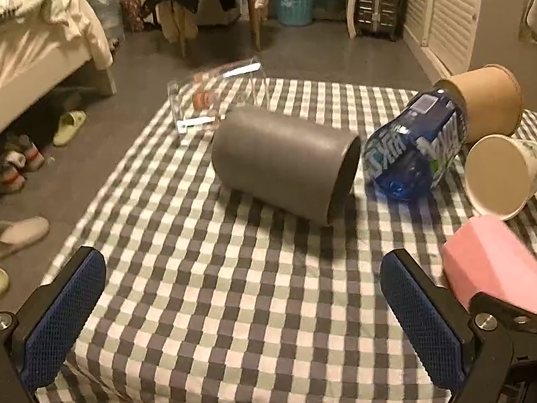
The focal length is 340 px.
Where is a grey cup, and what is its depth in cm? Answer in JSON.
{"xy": [282, 164], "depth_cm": 22.3}
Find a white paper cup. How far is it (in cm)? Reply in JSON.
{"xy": [507, 172], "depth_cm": 20.8}
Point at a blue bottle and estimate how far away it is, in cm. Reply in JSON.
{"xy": [415, 153], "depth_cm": 22.4}
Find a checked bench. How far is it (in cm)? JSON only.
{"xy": [233, 305], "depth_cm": 19.3}
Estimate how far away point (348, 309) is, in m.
0.18
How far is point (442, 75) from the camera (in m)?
1.41
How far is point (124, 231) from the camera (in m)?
0.24
